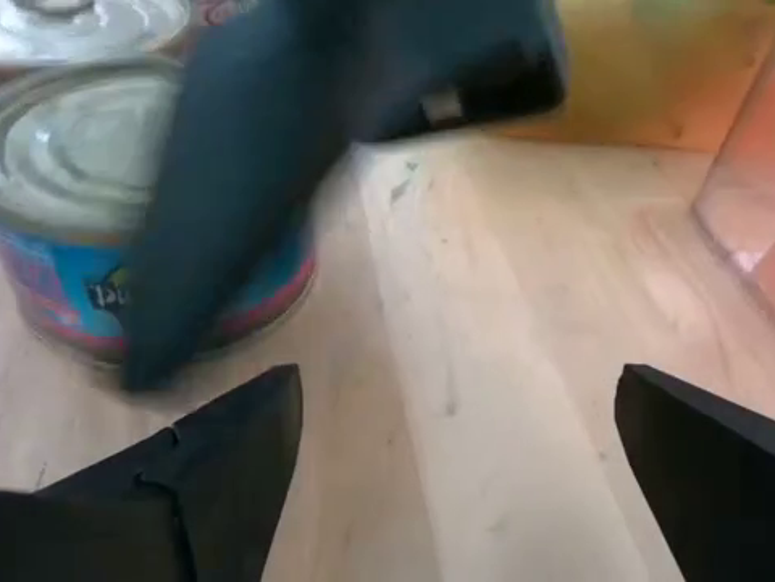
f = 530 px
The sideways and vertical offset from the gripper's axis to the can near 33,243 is 0.084 m left and 0.029 m up.
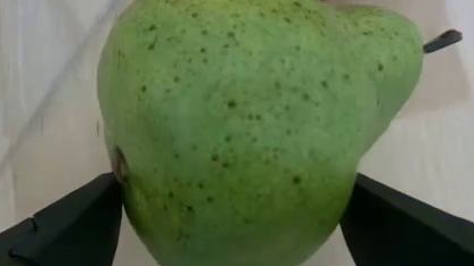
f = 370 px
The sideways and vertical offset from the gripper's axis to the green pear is 0.001 m right and 0.031 m up.
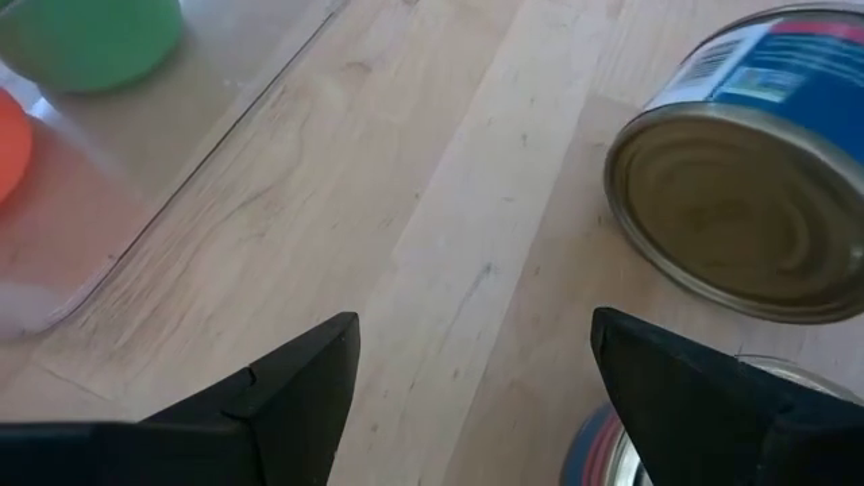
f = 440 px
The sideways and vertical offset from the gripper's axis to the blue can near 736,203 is 0.076 m right and 0.025 m up.
